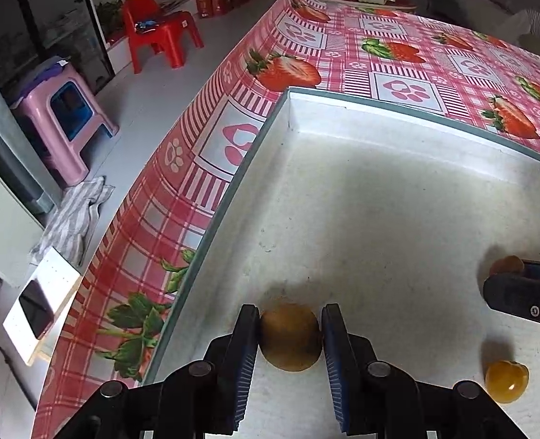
- please estimate depth for the surface at column 47, row 158
[mm] Use a full sentence.
- The surface at column 47, row 158 sits 938 mm from the camera.
- Give me the depth of the surface at column 508, row 181. [mm] Use a full sentence.
- From the lens, the surface at column 508, row 181 is about 173 mm away.
- Depth difference? the surface at column 336, row 119 vs. the surface at column 258, row 222. [mm] Use a full sentence.
- The range offset of the surface at column 336, row 119 beyond the surface at column 258, row 222 is 32 mm.
- For this image, is the surface at column 460, row 12 less than 3000 mm away from the camera? Return a boolean.
- true
- I'd like the distance from the camera to the surface at column 165, row 296. [mm] Use a full sentence.
- The surface at column 165, row 296 appears at a camera distance of 138 mm.
